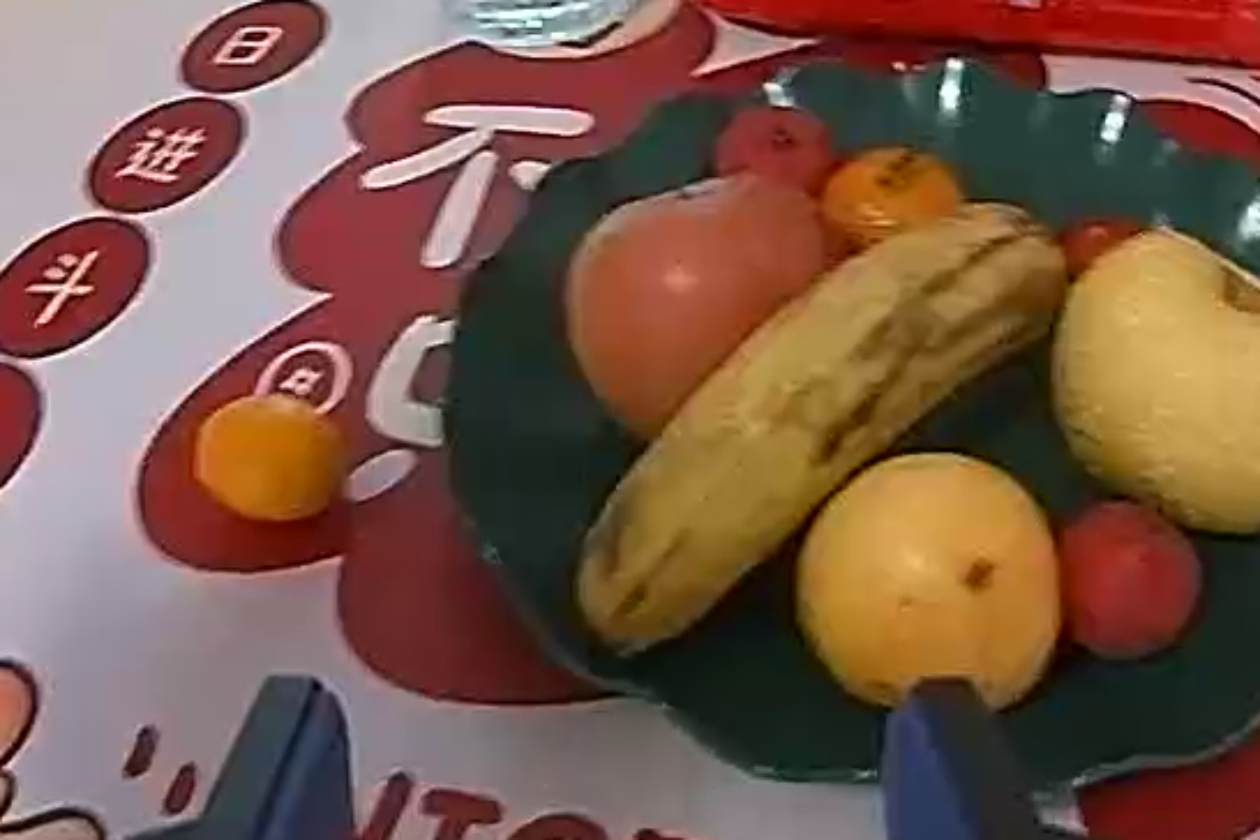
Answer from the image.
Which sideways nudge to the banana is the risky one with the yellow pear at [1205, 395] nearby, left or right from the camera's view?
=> right
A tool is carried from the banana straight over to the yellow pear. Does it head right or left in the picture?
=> right
